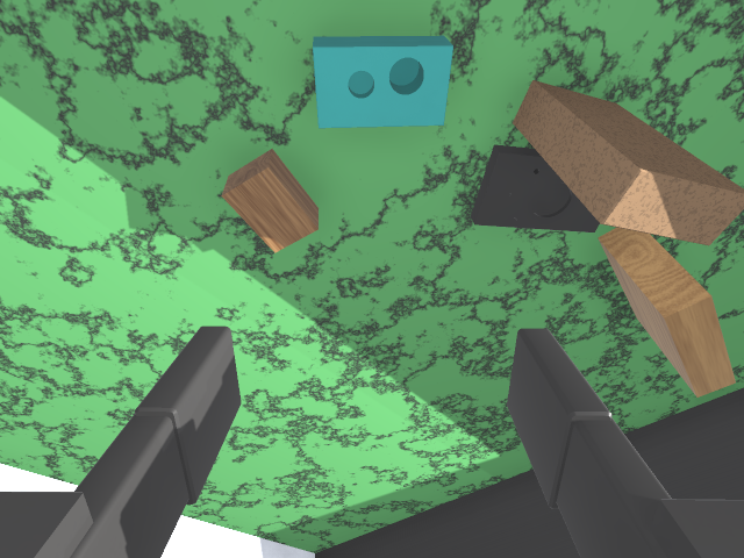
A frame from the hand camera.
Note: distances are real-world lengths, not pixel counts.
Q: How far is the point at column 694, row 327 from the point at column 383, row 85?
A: 30 cm
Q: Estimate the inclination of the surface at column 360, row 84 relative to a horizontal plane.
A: 0°
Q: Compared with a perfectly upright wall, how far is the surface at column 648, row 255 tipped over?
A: 0°
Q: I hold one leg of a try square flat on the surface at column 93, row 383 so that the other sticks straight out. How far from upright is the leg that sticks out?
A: 0°
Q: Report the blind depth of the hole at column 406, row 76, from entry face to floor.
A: 2 cm
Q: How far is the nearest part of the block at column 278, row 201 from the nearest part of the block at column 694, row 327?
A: 26 cm
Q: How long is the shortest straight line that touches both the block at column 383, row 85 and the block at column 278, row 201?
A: 4 cm
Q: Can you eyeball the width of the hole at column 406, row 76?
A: 2 cm
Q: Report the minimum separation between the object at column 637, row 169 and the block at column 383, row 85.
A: 6 cm
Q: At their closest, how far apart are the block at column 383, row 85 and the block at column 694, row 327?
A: 21 cm
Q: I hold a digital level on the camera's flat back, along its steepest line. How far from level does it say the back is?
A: 41°
